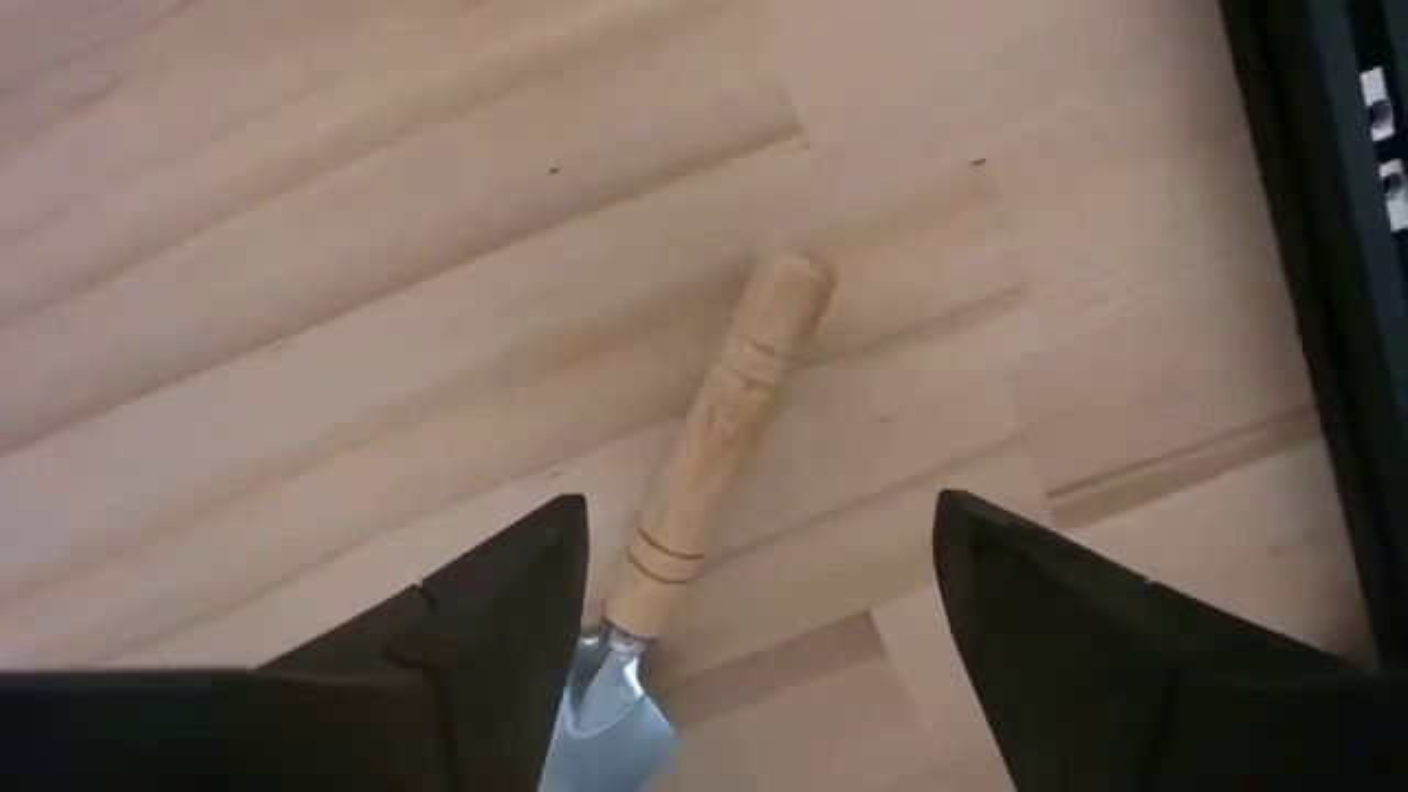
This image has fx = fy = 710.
Looking at this photo, is the wooden-handled trowel at x=612, y=735 or the wooden handle at x=788, y=289 farther from where the picture was taken? -> wooden-handled trowel
How long is the wooden handle at x=788, y=289 please, in centimeters? Round it. Leave out the unit. -> 9
